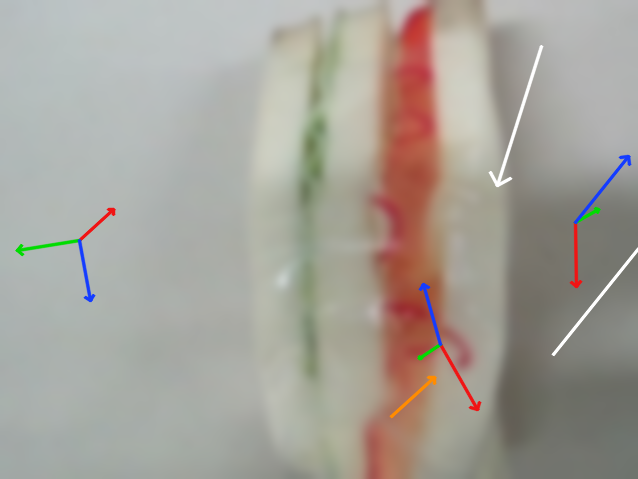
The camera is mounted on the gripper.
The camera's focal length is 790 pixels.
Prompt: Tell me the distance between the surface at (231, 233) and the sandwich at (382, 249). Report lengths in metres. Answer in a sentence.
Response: In the real scene, the surface at (231, 233) and the sandwich at (382, 249) are separated by 0.10 meters, point to point.

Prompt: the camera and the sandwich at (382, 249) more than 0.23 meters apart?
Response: no

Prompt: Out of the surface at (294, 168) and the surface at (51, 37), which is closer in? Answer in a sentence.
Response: Depth-wise, of the surface at (294, 168) and the surface at (51, 37), the nearer is the surface at (294, 168).

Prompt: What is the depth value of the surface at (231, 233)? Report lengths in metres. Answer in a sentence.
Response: The distance from the camera to the surface at (231, 233) is 0.23 meters.

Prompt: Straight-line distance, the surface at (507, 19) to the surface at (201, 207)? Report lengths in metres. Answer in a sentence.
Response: The surface at (507, 19) and the surface at (201, 207) are 0.10 meters apart.

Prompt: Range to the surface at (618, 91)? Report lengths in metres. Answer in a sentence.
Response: The camera sees the surface at (618, 91) at a depth of 0.20 meters.

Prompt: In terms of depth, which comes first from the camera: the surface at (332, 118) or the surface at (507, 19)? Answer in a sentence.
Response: Comparing the surface at (332, 118) with the surface at (507, 19), the nearer to the camera is the surface at (332, 118).

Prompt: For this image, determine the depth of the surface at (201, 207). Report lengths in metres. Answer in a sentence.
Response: The surface at (201, 207) has a depth from the camera of 0.23 meters.

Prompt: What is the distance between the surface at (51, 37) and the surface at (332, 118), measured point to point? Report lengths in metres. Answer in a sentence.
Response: The Euclidean distance from the surface at (51, 37) to the surface at (332, 118) measures 0.11 meters.

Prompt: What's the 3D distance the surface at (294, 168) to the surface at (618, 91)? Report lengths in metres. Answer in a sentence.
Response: The direct distance between the surface at (294, 168) and the surface at (618, 91) works out to 0.10 meters.

